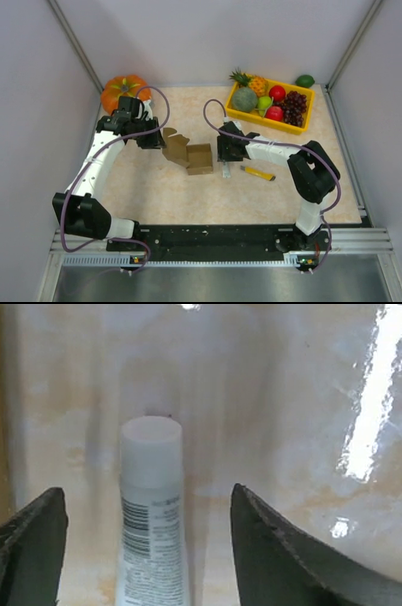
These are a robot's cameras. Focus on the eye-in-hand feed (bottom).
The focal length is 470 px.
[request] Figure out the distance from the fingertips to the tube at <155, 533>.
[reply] Looks like 0.7 in.
